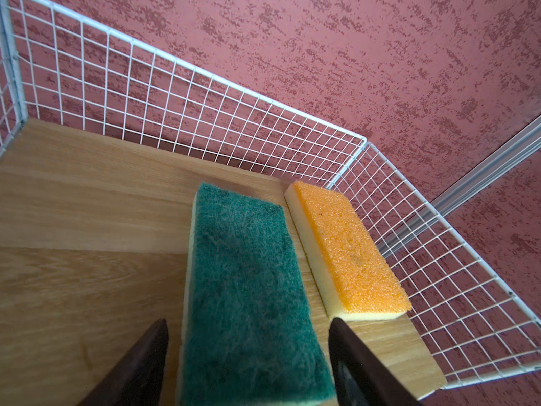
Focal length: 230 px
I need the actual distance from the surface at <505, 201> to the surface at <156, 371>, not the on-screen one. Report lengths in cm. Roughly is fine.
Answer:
72 cm
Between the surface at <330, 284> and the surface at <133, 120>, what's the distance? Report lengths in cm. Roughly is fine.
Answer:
31 cm
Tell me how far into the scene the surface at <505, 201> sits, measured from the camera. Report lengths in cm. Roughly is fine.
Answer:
55 cm
